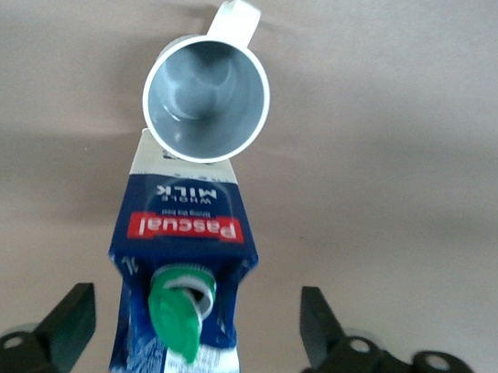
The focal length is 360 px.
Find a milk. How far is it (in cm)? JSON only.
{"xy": [180, 270], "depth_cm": 15.4}
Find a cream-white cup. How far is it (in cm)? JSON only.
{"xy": [206, 97], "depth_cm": 31.8}
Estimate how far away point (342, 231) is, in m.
0.41
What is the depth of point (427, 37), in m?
0.33
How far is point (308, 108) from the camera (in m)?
0.34
